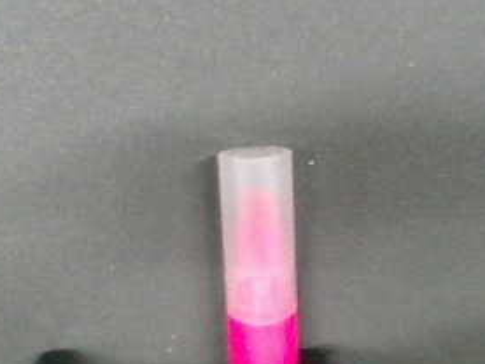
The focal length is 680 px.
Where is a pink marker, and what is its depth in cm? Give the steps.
Position in the image: (256, 175)
Opposite edges: (229, 359), (297, 357)
Span in the image = √((297 - 229)² + (359 - 357)²) = 68 px
True span ≈ 1.5 cm
Depth = focal length · true span / span in the image = 680 · 1.5 / 68 = 15.0 cm
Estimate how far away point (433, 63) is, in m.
0.144
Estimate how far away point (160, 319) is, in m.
0.151
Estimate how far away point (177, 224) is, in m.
0.147
